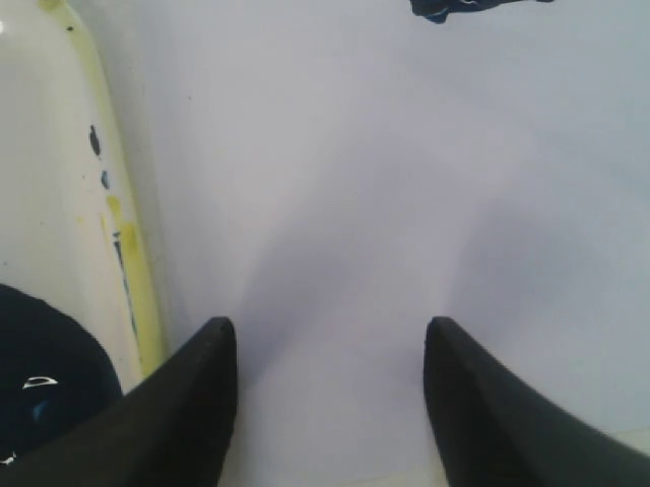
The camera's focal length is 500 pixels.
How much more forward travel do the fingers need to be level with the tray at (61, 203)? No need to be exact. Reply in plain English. Depth-wise, along the approach, the tray at (61, 203) lies in front of the fingers by 27 mm.
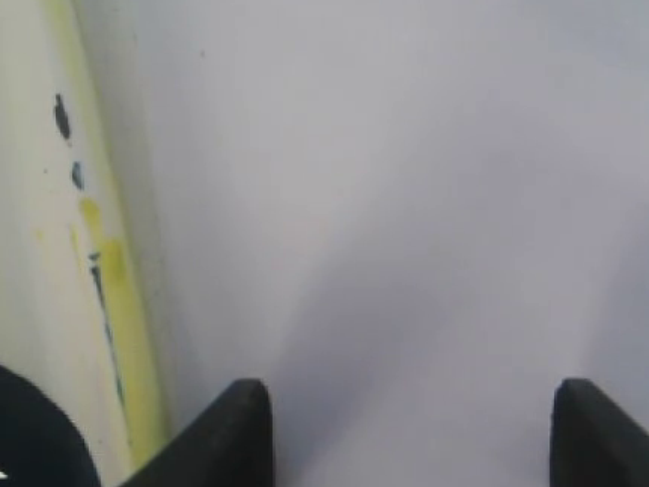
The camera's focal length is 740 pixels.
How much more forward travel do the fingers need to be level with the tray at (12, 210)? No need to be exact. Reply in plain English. Depth-wise, along the approach, the tray at (12, 210) lies in front of the fingers by 27 mm.
